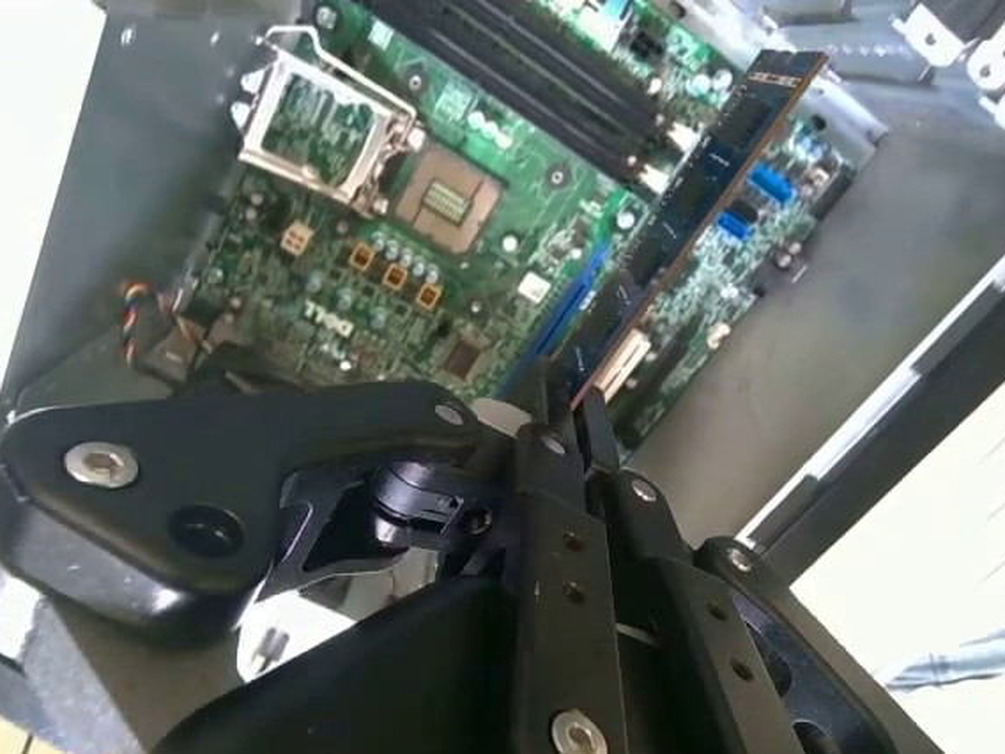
Q: Need depth of the square chip located at (450, 199) from the camera. Roughly is fine. Tell me briefly.
A: Its depth is about 33cm.
Q: Confirm or deny: the square chip located at (450, 199) is wider than 1.7cm. Write 1 for yes and 0 for no.
A: 1
